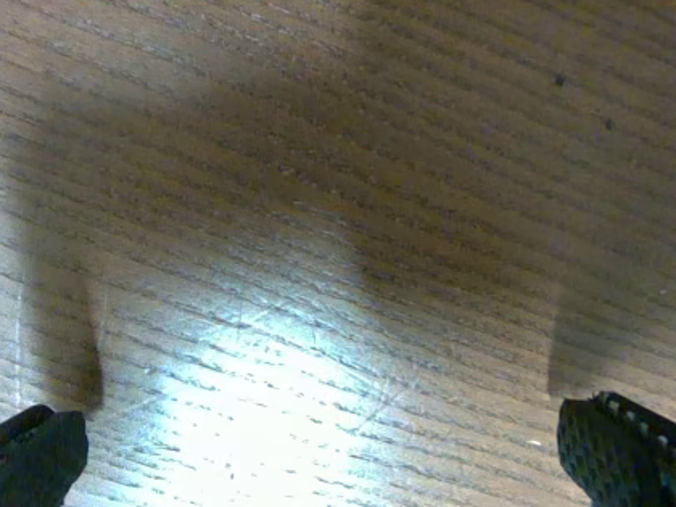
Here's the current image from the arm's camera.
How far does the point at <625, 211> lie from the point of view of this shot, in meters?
Approximately 0.097 meters.
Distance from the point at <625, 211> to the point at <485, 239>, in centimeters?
Approximately 2.6 centimeters.
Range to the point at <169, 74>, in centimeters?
8.3 centimeters from the camera.
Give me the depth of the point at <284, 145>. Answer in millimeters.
I'd say 88 millimeters.
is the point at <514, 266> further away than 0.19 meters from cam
no
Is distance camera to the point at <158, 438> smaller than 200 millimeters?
yes
